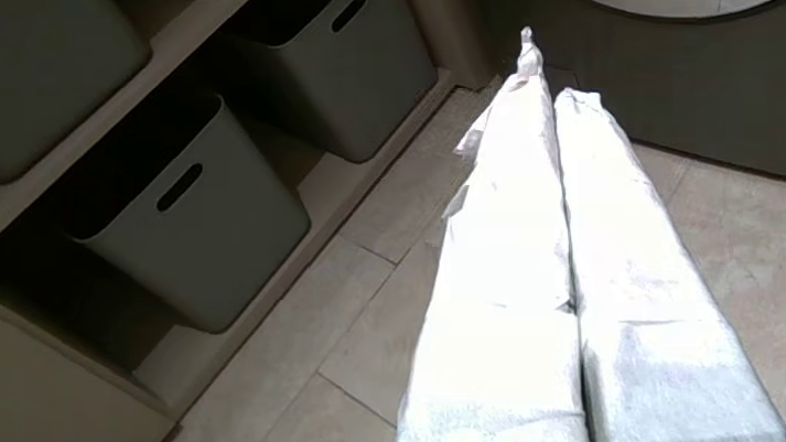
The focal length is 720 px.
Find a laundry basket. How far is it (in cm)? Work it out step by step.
Location: (173, 200)
Opposite edges: (127, 273), (245, 134)
Size in the image = √((245 − 127)² + (273 − 134)²) = 182 px
Actual size ≈ 25.0 cm
Distance from the camera = focal length × actual size / size in the image = 720 × 25.0 / 182 = 98.9 cm
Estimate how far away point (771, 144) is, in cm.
101.1
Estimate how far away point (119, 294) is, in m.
1.28
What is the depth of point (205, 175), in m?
1.04
